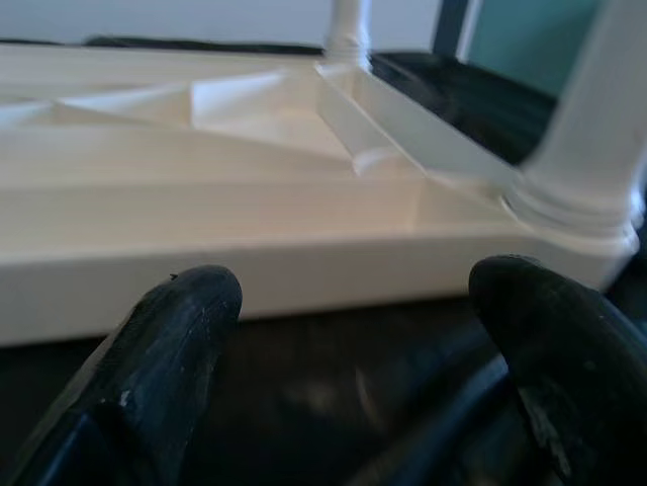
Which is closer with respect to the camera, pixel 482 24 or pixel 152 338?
pixel 152 338

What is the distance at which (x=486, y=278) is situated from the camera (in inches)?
3.69

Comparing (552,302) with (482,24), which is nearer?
(552,302)

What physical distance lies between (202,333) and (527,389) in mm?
62

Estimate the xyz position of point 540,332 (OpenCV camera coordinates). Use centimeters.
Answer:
(3.9, 1.7, 7.4)

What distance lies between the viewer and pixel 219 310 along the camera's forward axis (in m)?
0.086

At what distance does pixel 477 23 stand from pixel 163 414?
997 mm

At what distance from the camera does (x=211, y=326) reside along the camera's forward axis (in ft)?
0.266

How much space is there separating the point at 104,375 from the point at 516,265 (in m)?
0.079

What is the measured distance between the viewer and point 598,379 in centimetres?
6.2

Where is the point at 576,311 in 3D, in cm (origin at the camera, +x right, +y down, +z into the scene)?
(4.3, 1.2, 6.9)

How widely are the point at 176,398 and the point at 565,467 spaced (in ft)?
0.214

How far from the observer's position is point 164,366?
0.063m

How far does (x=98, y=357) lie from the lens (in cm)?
6.1

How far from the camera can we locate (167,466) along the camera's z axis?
0.066 meters

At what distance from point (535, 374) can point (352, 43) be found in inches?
15.17

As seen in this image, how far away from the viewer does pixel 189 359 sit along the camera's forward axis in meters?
0.071

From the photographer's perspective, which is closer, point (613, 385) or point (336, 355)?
point (613, 385)

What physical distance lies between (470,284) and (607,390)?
0.045 m

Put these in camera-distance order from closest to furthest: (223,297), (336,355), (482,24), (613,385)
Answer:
(613,385) < (223,297) < (336,355) < (482,24)

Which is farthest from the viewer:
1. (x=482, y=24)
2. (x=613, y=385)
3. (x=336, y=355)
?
(x=482, y=24)

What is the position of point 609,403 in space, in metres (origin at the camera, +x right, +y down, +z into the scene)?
(0.042, 0.024, 0.060)

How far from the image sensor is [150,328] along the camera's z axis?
0.066 metres
